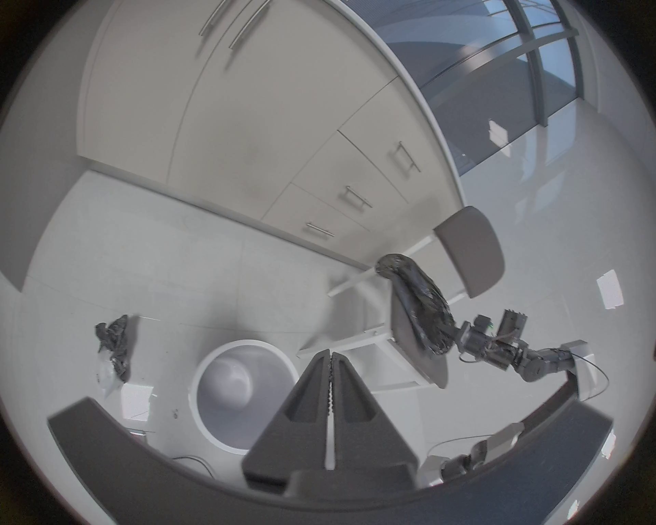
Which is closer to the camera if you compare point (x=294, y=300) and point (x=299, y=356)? point (x=299, y=356)
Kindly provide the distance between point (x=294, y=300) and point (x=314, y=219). 14.3 inches
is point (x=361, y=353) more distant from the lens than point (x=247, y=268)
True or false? true
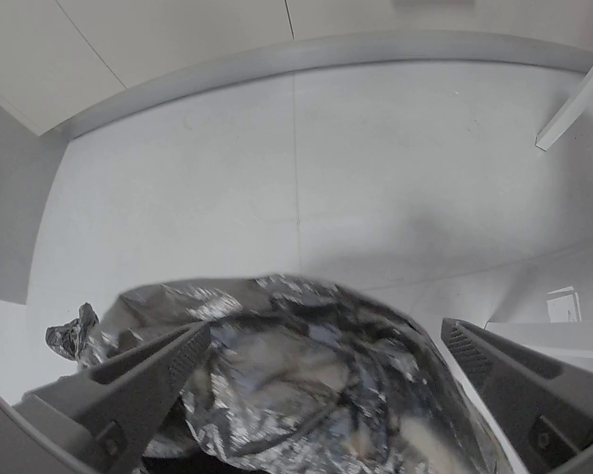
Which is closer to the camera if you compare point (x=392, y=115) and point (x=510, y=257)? point (x=510, y=257)
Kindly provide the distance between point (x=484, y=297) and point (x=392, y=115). 13.1 inches
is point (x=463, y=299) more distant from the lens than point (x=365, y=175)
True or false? false
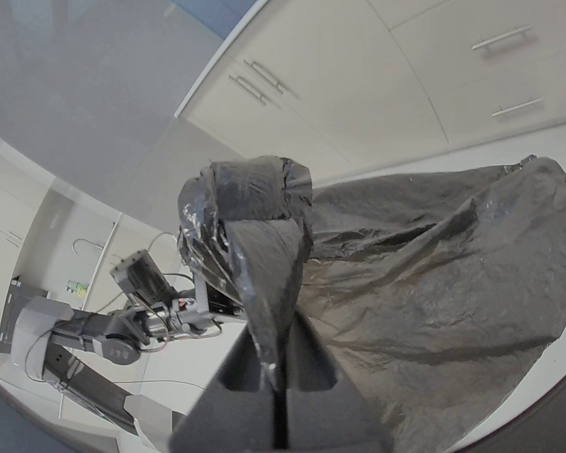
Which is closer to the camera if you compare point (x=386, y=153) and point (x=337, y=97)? point (x=337, y=97)
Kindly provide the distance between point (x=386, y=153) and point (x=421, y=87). 11.8 inches
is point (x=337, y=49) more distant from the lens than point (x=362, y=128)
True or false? false
